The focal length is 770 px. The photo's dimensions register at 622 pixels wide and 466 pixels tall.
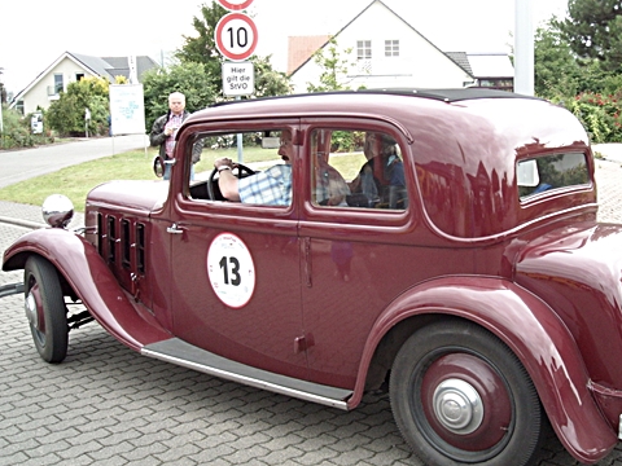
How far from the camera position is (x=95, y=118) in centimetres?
4684

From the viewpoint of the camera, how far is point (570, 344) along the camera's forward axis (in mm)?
3156

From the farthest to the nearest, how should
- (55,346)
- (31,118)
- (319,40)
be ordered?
(319,40) → (31,118) → (55,346)

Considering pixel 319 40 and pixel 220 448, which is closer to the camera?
pixel 220 448

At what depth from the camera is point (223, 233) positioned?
424cm

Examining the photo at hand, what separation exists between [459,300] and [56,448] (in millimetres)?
2213

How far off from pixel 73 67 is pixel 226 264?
228 feet

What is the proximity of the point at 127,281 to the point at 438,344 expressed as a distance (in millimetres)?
2457

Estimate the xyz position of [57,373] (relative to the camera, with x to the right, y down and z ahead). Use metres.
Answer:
(-1.69, 0.94, 5.17)

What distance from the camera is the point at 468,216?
11.1 feet

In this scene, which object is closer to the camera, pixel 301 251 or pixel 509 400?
pixel 509 400

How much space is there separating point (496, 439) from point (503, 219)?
0.96 metres

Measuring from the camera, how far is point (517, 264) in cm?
336

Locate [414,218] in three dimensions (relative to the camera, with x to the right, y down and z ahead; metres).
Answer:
(0.47, -0.07, 3.50)

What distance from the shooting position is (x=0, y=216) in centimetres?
1281

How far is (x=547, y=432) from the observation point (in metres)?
3.24

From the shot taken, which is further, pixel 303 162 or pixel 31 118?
pixel 31 118

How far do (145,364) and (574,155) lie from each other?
3.10m

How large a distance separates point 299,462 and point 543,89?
35399 mm

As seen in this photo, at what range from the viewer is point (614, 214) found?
1048 centimetres

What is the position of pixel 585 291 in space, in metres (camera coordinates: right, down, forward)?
(1.13, 0.24, 3.15)

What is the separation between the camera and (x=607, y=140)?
82.2ft

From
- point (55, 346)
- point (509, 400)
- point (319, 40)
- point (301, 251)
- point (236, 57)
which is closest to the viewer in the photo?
point (509, 400)
